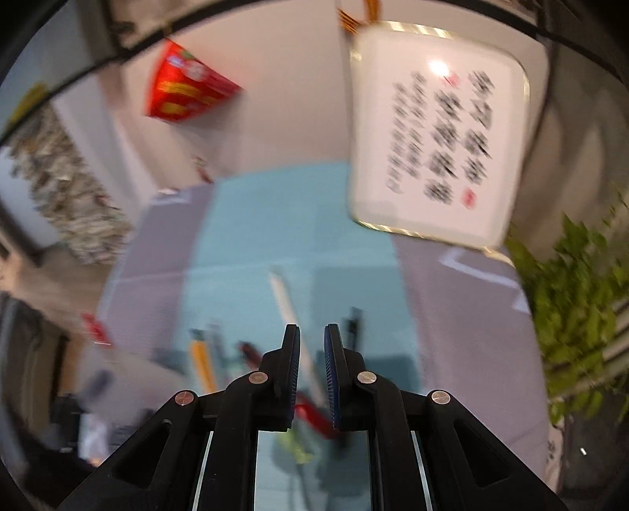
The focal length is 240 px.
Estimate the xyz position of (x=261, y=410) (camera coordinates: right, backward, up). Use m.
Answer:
(-0.016, -0.066, -0.045)

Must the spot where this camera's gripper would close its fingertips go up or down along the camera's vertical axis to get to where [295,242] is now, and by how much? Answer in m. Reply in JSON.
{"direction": "up", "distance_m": 0.066}

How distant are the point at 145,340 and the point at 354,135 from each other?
0.34 m

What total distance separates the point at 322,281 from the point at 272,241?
83mm

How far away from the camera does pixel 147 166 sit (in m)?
0.51

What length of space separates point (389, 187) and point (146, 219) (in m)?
0.41

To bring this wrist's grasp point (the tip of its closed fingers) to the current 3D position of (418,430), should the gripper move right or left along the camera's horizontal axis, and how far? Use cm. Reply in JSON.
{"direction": "right", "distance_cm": 3.2}

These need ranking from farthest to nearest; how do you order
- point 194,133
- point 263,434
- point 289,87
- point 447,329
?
point 194,133 → point 289,87 → point 447,329 → point 263,434

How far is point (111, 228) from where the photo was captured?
32.72 inches

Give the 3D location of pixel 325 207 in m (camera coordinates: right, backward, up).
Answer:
(0.016, -0.311, 0.080)

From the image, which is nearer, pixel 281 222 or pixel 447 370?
pixel 447 370

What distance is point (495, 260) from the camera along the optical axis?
232 millimetres

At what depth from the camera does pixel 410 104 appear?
0.618 feet

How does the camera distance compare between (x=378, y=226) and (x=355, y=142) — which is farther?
(x=378, y=226)

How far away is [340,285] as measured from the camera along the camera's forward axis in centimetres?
24.8

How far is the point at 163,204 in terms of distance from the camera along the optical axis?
382 millimetres

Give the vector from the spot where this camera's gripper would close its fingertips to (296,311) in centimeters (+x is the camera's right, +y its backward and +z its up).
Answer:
(-1.7, -10.8, -0.7)

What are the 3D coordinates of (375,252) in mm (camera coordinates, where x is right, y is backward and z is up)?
(70, -263, 18)

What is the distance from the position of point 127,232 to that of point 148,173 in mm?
519

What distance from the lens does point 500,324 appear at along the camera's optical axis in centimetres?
19.4

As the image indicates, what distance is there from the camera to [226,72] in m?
0.36

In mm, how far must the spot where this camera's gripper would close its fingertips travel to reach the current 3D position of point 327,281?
125

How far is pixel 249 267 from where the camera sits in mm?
275

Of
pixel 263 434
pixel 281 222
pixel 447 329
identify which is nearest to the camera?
pixel 263 434

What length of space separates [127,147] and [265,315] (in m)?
0.59

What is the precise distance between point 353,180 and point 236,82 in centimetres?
39.0

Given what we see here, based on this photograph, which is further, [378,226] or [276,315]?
[378,226]
